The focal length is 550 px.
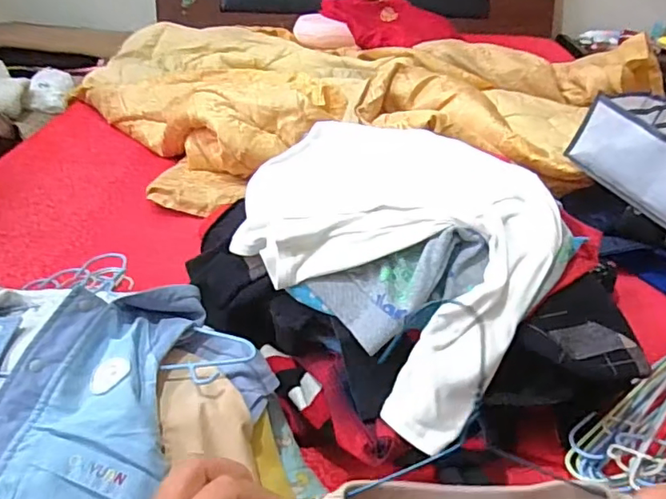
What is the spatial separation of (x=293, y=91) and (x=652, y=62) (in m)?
1.141

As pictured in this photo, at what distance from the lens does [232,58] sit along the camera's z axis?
176.0 centimetres

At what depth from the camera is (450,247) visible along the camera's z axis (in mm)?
558

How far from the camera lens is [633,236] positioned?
0.832m

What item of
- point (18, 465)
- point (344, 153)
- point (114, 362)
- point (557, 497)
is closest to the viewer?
point (557, 497)

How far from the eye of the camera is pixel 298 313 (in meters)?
0.579

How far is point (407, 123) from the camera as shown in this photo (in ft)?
3.231

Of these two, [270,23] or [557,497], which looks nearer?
[557,497]

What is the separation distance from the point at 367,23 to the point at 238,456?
5.504 feet

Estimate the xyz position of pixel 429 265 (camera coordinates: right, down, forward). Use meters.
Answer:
(0.097, 0.016, 0.545)

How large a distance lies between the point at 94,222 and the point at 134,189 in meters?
0.129

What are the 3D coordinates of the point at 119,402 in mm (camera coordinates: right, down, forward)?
(-171, 123, 452)

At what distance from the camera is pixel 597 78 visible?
140.8cm

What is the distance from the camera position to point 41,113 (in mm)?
1752

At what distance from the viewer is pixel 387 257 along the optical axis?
57.4cm

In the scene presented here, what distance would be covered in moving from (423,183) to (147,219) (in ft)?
1.955

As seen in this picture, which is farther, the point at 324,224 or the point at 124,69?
the point at 124,69

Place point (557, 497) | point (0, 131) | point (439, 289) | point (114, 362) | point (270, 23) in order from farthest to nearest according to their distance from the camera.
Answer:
point (270, 23), point (0, 131), point (439, 289), point (114, 362), point (557, 497)

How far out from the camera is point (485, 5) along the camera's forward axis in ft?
7.337

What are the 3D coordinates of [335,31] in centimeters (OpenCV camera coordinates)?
(0.9, -77.5, 195.5)

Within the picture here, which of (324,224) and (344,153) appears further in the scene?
(344,153)

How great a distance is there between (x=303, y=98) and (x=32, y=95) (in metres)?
1.078

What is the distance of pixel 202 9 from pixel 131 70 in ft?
2.953
